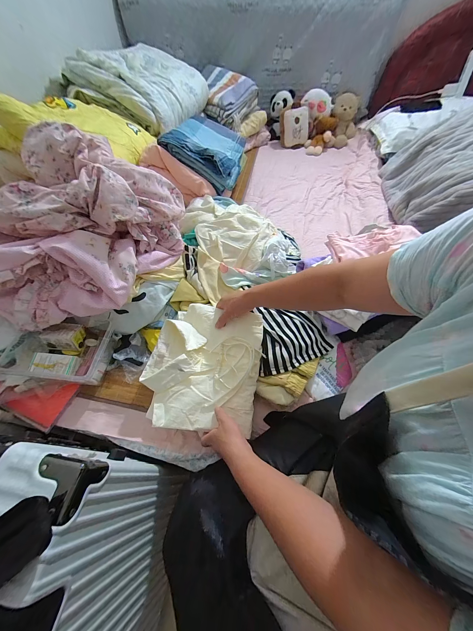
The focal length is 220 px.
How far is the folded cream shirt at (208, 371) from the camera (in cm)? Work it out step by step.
Edge pixels: (200, 304), (200, 433)
Physical size ≈ 30.7 cm
Apparent size = 433 - 304 = 129 px
Depth = focal length × physical size / apparent size = 220 × 30.7 / 129 = 52.4 cm
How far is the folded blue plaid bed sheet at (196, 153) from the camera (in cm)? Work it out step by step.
Edge pixels: (163, 134), (232, 191)
Physical size ≈ 35.9 cm
Apparent size = √((232 - 163)² + (191 - 134)²) = 89 px
Depth = focal length × physical size / apparent size = 220 × 35.9 / 89 = 88.7 cm
